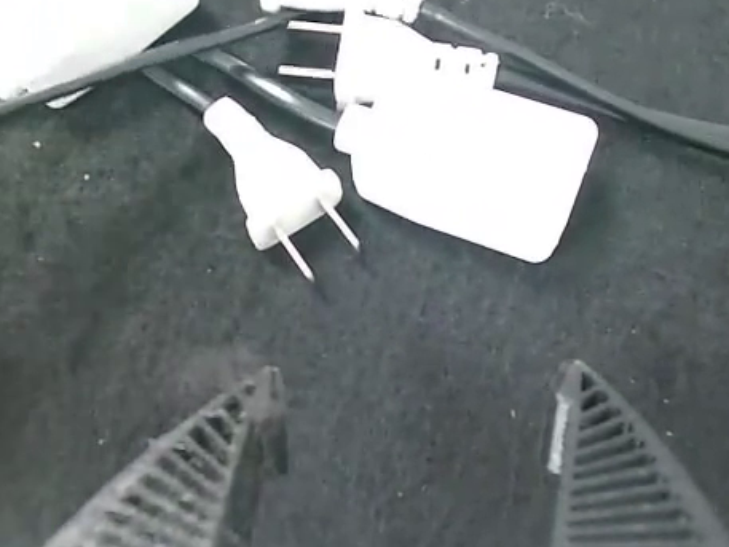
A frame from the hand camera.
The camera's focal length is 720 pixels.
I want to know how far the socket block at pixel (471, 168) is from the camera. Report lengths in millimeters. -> 162 millimeters
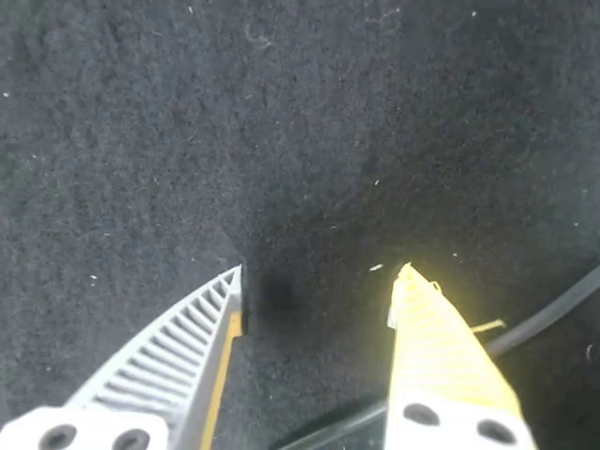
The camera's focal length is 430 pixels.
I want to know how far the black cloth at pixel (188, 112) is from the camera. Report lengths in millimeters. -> 126 millimeters
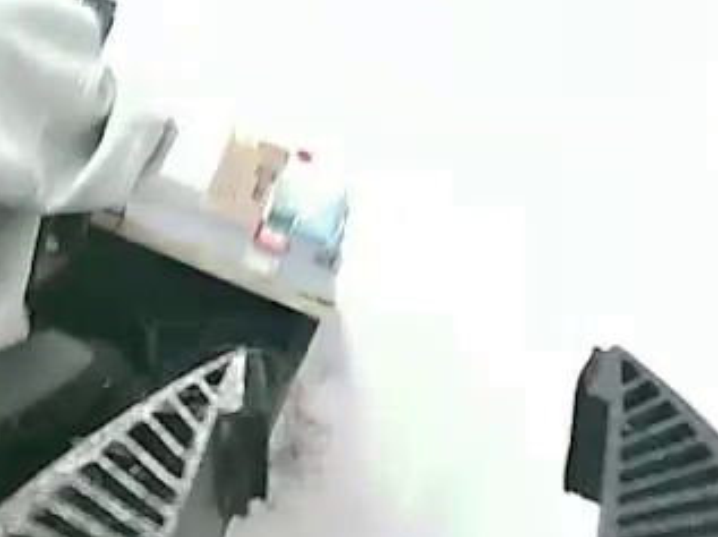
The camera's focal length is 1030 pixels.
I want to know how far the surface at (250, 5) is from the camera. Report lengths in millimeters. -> 2270 millimeters
